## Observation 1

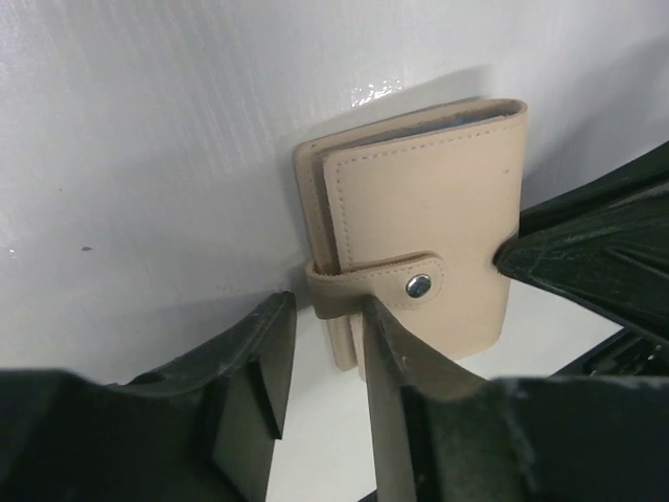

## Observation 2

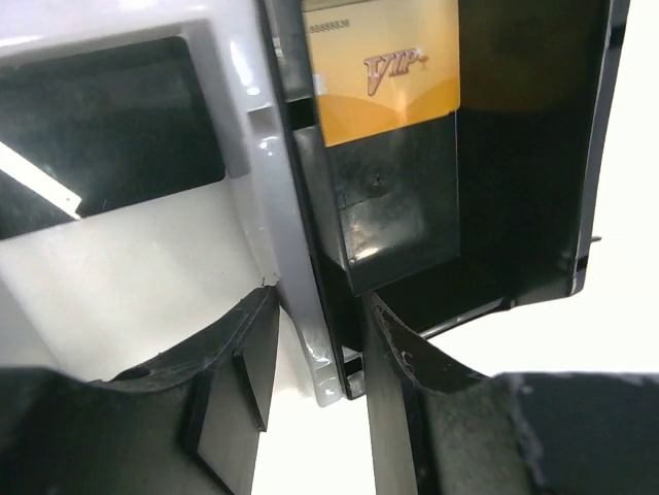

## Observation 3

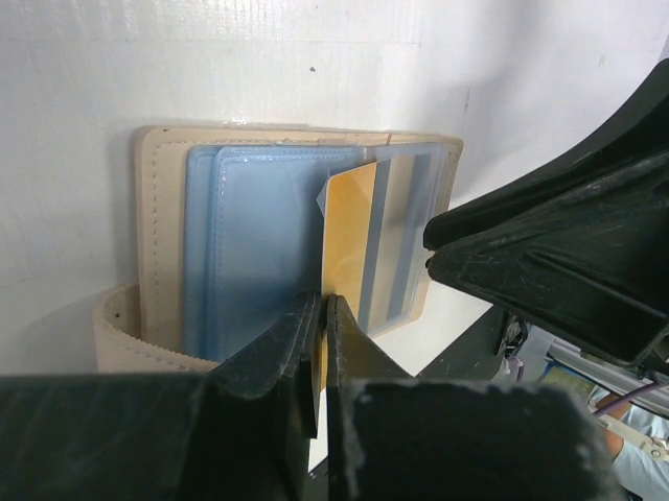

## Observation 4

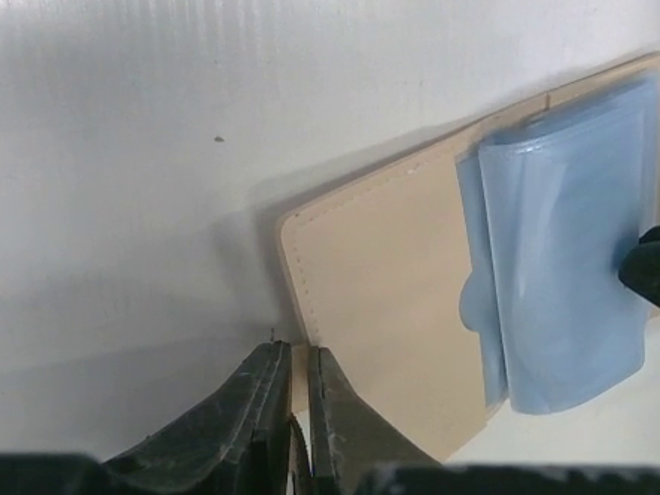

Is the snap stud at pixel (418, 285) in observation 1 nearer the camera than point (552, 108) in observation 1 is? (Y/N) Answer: Y
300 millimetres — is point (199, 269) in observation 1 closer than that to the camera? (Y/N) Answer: Y
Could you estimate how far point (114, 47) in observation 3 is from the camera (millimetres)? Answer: around 85 millimetres
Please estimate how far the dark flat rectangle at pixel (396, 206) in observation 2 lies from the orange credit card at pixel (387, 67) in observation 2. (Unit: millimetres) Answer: around 70 millimetres
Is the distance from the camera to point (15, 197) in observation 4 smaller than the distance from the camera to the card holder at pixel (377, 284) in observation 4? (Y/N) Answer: Y
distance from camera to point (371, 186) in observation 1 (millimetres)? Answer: around 127 millimetres
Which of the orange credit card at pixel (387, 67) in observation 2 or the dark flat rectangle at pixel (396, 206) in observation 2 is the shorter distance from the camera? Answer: the orange credit card
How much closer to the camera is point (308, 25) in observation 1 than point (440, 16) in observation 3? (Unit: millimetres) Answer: 47 millimetres
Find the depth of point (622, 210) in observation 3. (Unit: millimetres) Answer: around 134 millimetres
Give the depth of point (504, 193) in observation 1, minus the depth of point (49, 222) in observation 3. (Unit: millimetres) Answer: 53 millimetres
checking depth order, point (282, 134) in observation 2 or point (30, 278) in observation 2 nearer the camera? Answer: point (282, 134) in observation 2
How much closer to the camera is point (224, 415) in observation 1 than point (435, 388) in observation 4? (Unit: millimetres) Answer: 125 millimetres
